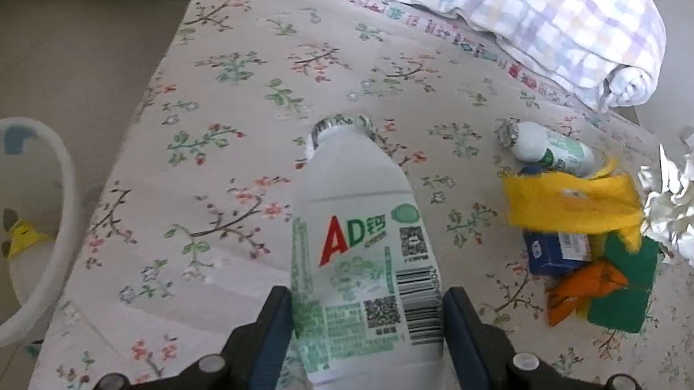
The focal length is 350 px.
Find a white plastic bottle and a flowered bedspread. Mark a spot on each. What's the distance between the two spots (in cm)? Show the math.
White plastic bottle: at (367, 291), depth ≈ 10.8 cm
Flowered bedspread: at (186, 247), depth ≈ 18.3 cm
Gap in the image plane ≈ 10.4 cm
Depth gap = 18.3 − 10.8 = 7.5 cm
Distance = √(gap in the image plane² + depth gap²) = √(10.4² + 7.5²) = 12.8 cm
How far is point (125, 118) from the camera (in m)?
0.55
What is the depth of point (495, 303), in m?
0.23
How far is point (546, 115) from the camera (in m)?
0.37
